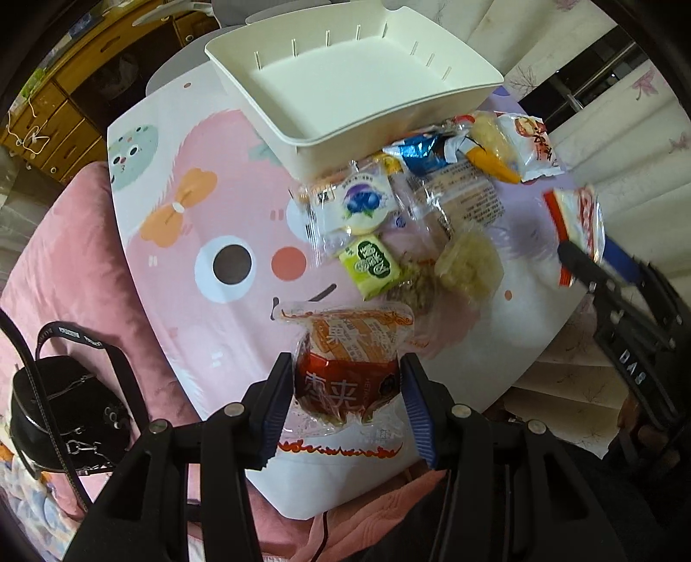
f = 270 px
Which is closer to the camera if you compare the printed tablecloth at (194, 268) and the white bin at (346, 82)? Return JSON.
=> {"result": "printed tablecloth"}
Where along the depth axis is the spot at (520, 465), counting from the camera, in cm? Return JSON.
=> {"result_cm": 5.2}
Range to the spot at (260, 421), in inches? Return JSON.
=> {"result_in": 2.8}
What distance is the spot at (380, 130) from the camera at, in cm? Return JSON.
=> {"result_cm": 21.9}
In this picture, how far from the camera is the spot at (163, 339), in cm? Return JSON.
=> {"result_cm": 23.5}
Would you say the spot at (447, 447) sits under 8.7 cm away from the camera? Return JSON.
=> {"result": true}
